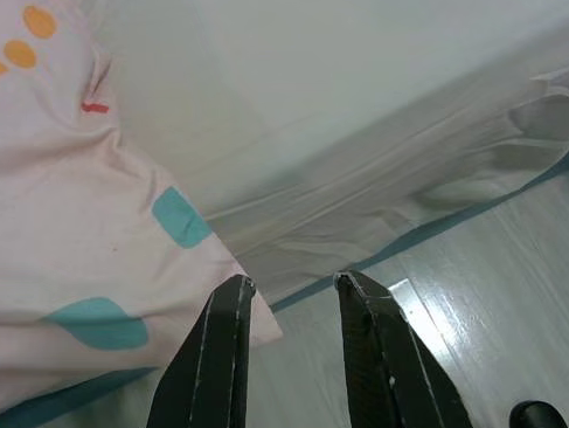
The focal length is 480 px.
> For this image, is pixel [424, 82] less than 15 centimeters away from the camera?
no
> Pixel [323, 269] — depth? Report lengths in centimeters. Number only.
46.7
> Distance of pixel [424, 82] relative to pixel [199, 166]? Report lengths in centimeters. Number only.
15.1
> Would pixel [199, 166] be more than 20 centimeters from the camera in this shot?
yes
